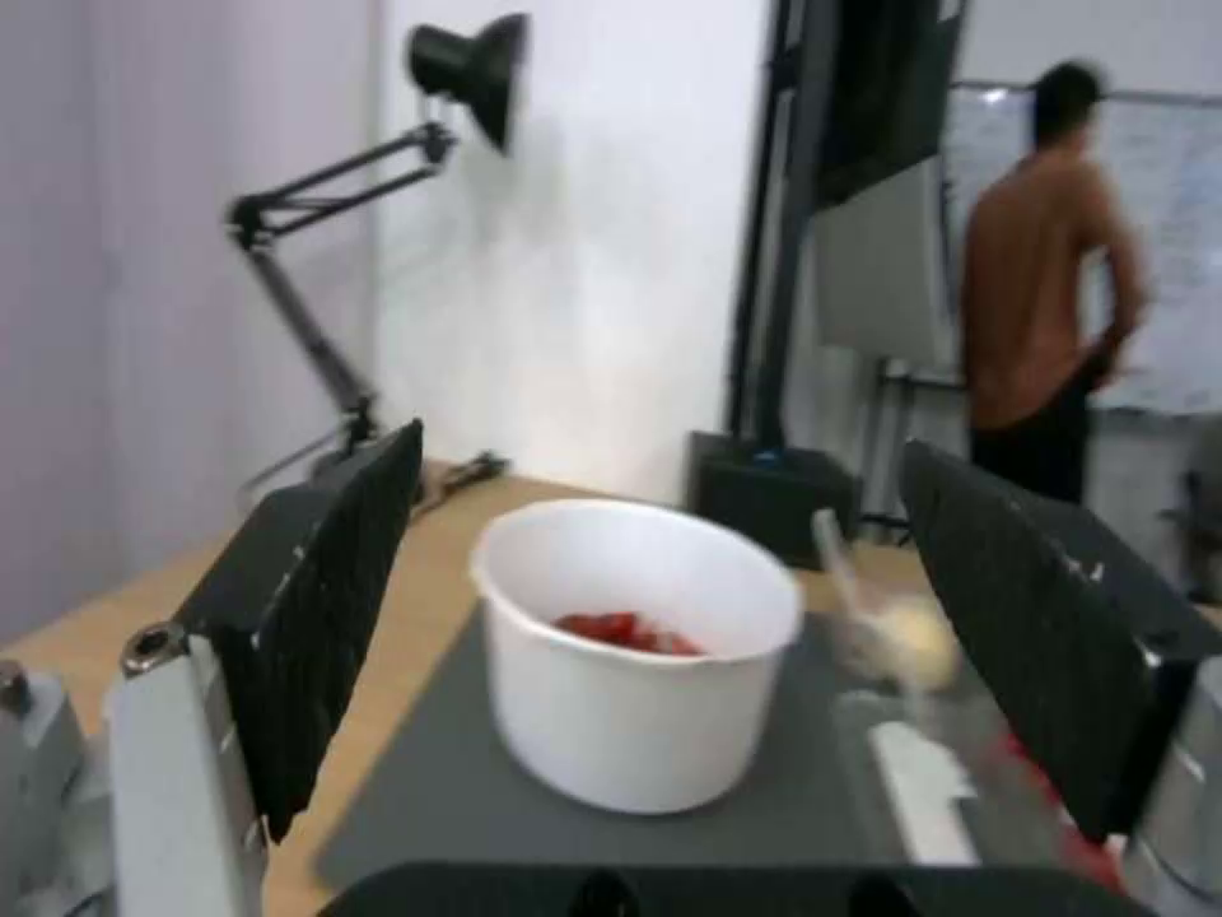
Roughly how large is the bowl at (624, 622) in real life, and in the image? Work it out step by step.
Physical span ~ 22.1 cm
Endpoints: (562, 795), (666, 508)
Span in pixels = sqrt((666 - 562)**2 + (795 - 508)**2) = 305 px
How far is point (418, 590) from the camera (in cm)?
58.8
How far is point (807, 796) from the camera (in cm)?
42.2
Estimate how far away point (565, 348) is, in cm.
91.5
